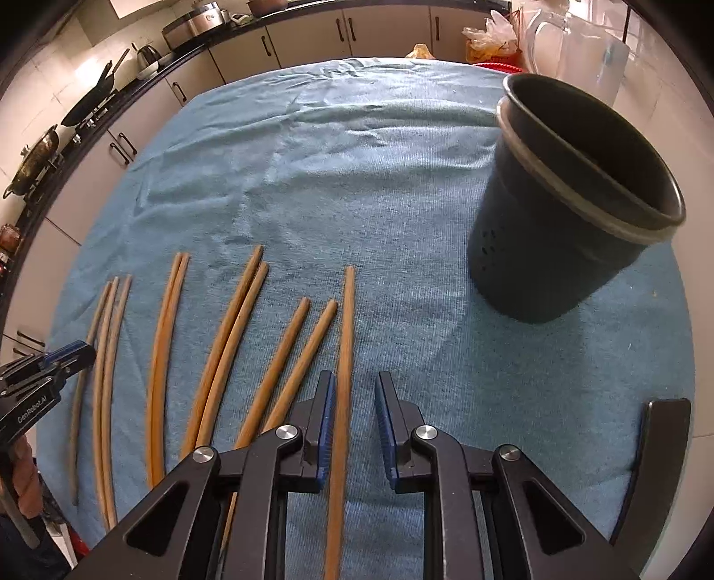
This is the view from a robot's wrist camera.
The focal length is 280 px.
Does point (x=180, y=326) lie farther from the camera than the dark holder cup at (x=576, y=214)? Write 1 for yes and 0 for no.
1
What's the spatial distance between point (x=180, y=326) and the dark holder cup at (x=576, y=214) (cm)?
20.8 centimeters
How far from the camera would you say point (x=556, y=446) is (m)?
0.099 meters
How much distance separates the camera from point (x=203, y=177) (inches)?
8.3 inches
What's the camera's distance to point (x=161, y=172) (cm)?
23.9 centimeters
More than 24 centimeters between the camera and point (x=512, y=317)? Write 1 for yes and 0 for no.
0
